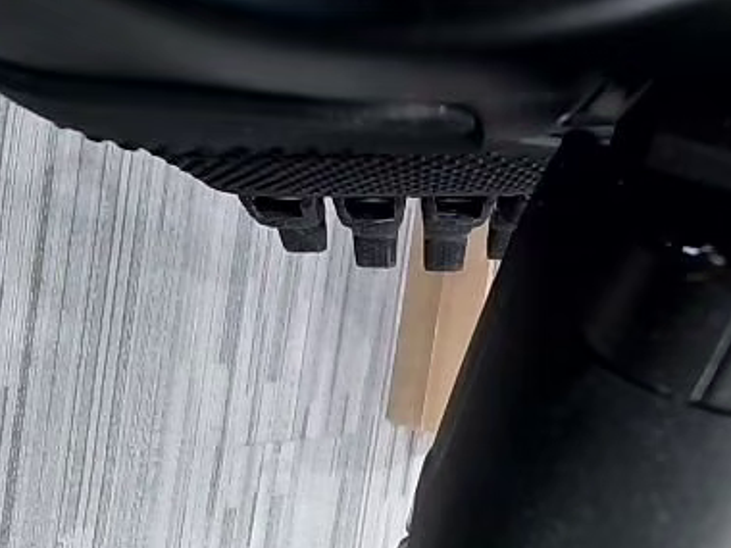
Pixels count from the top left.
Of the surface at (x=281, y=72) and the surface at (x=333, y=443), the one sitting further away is the surface at (x=333, y=443).
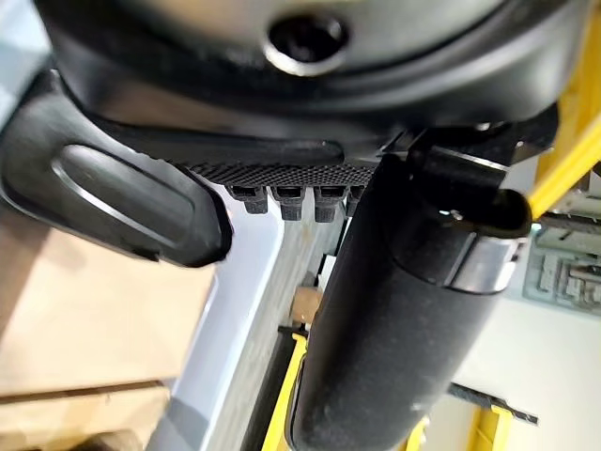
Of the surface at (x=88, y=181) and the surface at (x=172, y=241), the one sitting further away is the surface at (x=172, y=241).
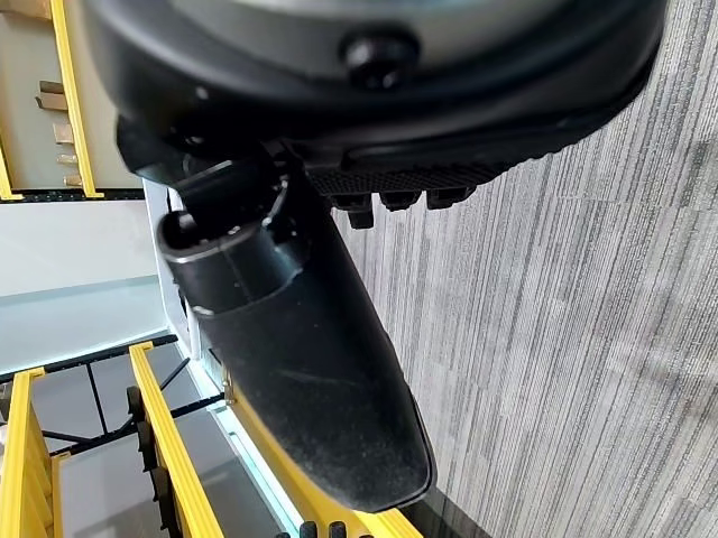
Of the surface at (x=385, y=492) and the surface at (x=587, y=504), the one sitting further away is the surface at (x=587, y=504).
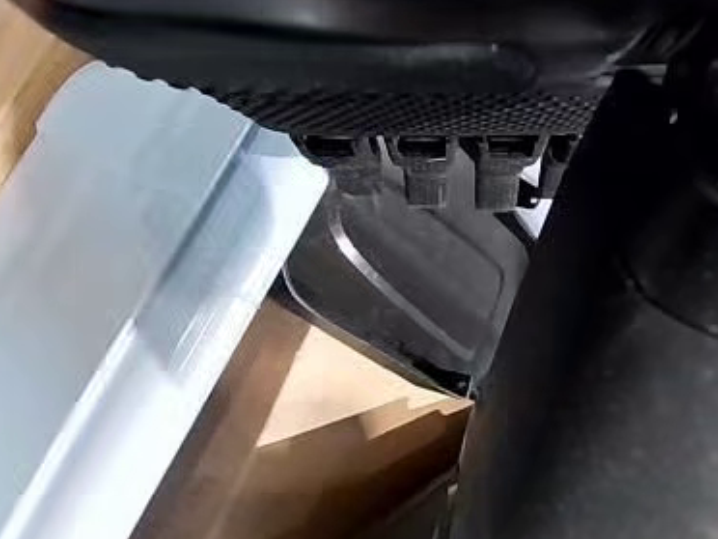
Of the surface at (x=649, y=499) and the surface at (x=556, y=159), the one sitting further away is the surface at (x=556, y=159).
